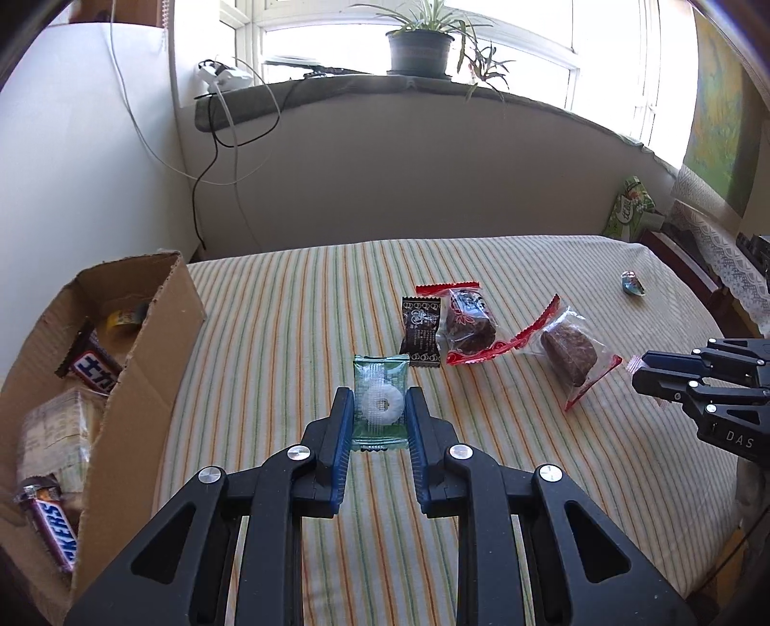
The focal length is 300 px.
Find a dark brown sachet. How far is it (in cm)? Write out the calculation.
Location: (420, 333)
Edges: (404, 332), (437, 332)
Apparent size = 437 - 404 = 33 px
Physical size ≈ 2.3 cm
Depth = focal length * physical size / apparent size = 300 * 2.3 / 33 = 20.9 cm
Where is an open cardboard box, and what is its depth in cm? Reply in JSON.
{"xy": [138, 337], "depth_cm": 12.5}
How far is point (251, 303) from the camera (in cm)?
23.8
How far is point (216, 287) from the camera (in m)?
0.251
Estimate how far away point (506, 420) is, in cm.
16.6
